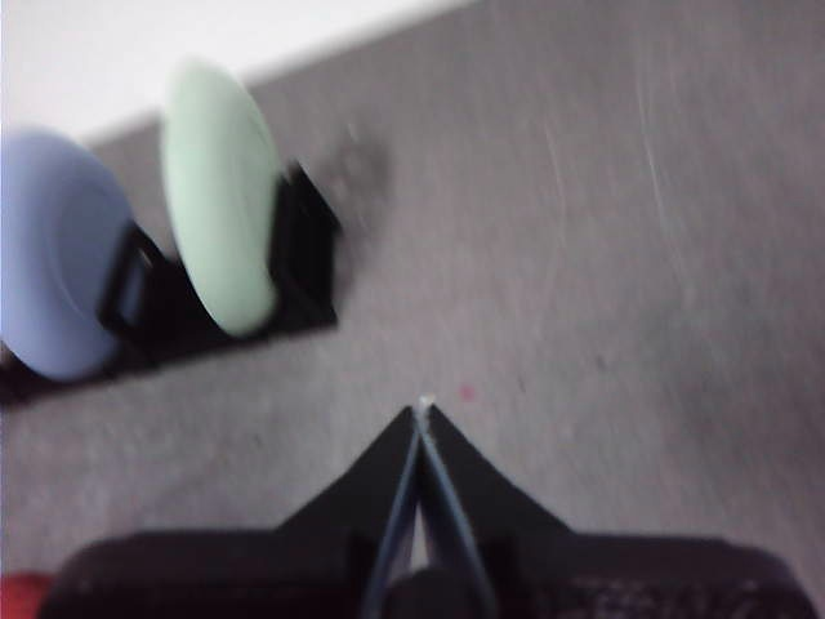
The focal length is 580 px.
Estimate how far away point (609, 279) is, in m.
0.40
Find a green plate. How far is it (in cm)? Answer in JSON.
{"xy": [219, 148], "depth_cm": 35.1}
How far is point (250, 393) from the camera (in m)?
0.46
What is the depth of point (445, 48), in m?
0.62
